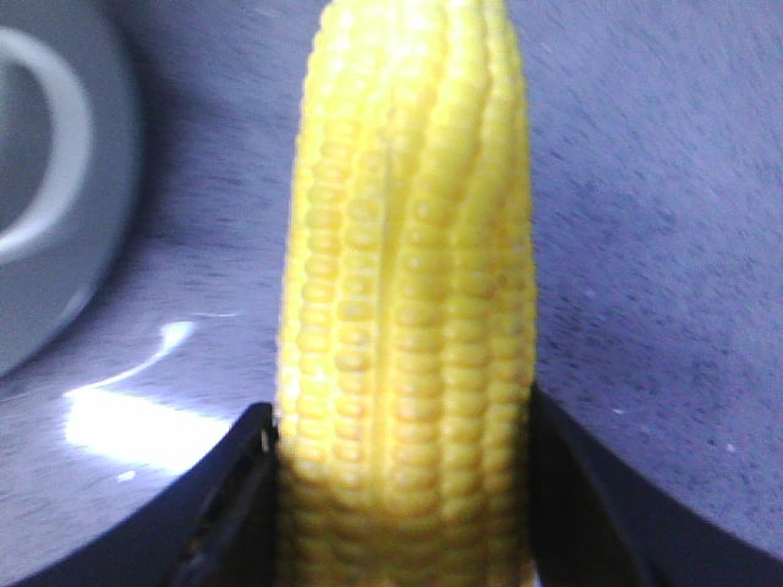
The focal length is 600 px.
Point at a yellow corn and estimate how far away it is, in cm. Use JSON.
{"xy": [409, 324], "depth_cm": 8.8}
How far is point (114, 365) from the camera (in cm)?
28.7
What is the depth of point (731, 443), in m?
0.283
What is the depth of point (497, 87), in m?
0.094
